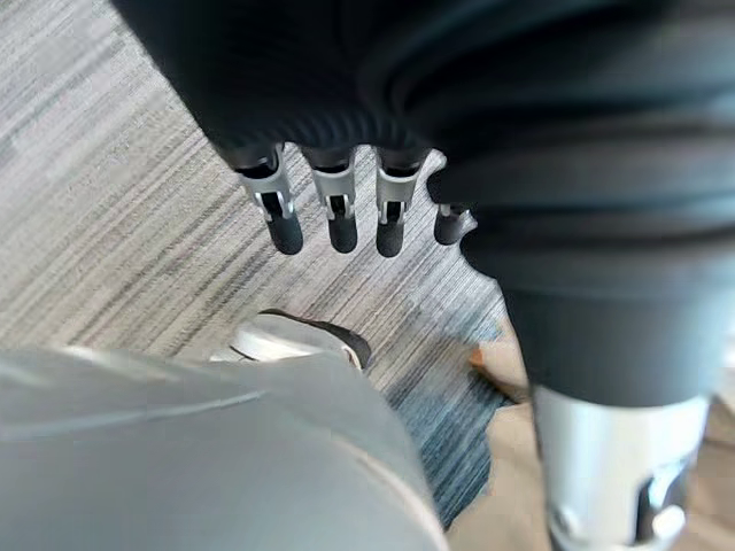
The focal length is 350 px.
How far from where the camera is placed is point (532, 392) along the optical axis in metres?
0.073

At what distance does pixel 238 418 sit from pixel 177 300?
414mm

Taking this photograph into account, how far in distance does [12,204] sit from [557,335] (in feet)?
2.287

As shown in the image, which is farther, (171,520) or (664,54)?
(171,520)

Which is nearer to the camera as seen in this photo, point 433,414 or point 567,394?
point 567,394

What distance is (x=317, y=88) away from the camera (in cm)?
6.6

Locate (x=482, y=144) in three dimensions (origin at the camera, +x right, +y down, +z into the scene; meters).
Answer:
(0.017, -0.023, 0.055)

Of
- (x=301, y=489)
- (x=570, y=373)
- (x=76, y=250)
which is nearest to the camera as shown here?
(x=570, y=373)

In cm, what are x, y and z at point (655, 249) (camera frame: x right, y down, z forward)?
(3.9, -0.5, 4.9)

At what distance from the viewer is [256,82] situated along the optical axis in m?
0.067

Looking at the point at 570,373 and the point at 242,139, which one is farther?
the point at 242,139

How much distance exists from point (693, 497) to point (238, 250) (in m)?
0.533

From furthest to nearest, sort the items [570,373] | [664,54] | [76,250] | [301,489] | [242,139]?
[76,250] > [301,489] > [242,139] > [570,373] > [664,54]

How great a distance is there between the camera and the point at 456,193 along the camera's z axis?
0.062m

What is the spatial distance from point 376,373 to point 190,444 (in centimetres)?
40.7

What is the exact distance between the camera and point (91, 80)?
51.4 centimetres

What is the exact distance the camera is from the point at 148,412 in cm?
13.8

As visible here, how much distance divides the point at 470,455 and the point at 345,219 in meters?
0.489

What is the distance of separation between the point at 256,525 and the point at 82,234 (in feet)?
1.812

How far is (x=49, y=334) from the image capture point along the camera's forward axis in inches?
18.69

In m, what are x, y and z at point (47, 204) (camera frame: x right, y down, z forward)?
(-0.463, -0.115, 0.487)

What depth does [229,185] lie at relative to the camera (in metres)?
0.523

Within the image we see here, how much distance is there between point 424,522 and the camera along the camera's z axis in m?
0.142
